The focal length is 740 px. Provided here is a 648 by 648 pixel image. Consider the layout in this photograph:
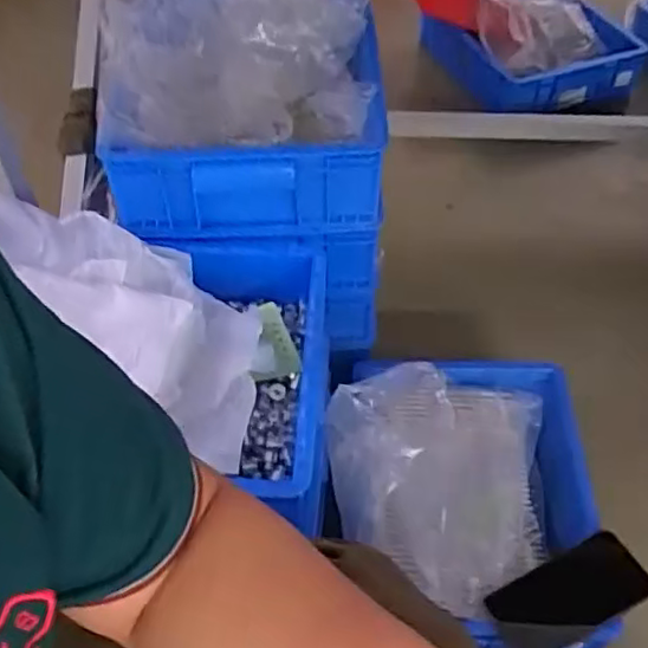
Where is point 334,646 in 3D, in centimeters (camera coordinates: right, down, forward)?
(0.4, 13.7, 31.7)

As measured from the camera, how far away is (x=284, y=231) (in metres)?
0.818

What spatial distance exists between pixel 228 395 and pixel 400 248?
84.3 cm

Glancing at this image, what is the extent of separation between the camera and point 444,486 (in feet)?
2.708

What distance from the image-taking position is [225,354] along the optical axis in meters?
0.665

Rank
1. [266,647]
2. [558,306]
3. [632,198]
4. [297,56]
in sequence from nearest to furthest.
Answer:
[266,647] < [297,56] < [632,198] < [558,306]

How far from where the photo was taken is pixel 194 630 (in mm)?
344

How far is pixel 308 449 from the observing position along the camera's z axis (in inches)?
25.64

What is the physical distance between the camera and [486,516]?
80.4 centimetres

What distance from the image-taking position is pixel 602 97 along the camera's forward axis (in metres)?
1.484

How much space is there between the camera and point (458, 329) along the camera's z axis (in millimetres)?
1180

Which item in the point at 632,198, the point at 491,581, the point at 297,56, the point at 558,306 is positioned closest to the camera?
the point at 491,581

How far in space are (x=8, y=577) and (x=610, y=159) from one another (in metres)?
1.251

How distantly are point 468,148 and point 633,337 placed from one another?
1.762ft

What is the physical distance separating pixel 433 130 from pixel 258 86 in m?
0.443

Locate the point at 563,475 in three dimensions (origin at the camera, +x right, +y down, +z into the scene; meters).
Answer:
(0.271, 0.172, 0.852)

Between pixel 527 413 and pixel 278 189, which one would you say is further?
pixel 527 413

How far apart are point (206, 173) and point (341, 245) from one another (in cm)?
17.3

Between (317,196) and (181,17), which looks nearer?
(317,196)

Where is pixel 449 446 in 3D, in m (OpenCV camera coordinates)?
(0.143, 0.140, 0.854)

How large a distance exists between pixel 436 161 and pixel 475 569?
744 millimetres

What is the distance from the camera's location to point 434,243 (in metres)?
1.408
